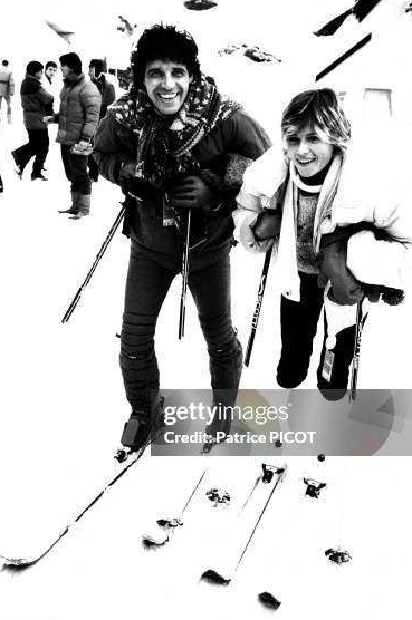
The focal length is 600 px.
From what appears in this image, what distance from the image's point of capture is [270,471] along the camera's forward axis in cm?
239

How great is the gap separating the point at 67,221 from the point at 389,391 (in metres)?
4.14

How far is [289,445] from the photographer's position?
2522mm

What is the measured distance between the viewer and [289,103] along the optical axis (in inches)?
68.4

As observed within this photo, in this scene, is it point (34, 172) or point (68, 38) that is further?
point (68, 38)

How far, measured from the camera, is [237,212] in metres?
2.04

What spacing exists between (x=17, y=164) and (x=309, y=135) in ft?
23.6

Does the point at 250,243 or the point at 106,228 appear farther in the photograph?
the point at 106,228

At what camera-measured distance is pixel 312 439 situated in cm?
251

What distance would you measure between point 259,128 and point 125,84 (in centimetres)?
49

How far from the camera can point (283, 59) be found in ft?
39.0

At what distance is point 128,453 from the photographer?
97.3 inches

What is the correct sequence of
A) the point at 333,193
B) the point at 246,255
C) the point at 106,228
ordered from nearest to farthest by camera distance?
the point at 333,193, the point at 246,255, the point at 106,228

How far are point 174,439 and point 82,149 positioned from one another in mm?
4207

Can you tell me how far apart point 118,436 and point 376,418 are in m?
1.19

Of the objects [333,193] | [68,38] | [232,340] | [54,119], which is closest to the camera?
[333,193]

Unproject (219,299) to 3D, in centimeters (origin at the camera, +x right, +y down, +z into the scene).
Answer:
(5, -4, 235)

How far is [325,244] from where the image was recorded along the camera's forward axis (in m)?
1.85

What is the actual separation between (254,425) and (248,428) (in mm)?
34

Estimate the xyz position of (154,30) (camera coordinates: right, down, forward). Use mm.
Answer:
(-164, -893, 1910)

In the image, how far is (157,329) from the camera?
382cm

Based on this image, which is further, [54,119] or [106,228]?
[54,119]

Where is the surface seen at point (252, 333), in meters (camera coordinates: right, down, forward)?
(0.17, 0.09, 2.22)
